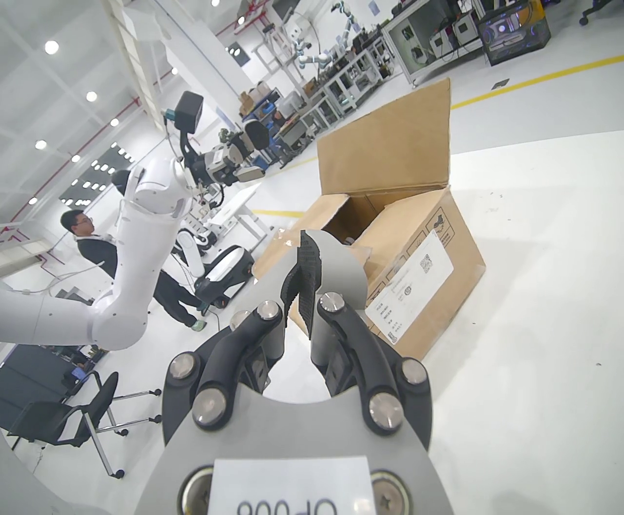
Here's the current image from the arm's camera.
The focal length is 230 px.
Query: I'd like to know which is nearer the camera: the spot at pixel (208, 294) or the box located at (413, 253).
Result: The box located at (413, 253), I think.
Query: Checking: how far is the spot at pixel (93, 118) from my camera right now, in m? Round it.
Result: Looks like 5.11 metres.
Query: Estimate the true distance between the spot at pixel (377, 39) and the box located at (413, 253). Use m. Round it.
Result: I get 5.72 metres.
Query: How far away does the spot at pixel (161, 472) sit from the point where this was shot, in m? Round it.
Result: I'd estimate 0.05 metres.
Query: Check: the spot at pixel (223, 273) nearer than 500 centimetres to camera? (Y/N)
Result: Y
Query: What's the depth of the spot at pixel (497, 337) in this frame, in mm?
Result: Maybe 271 millimetres.
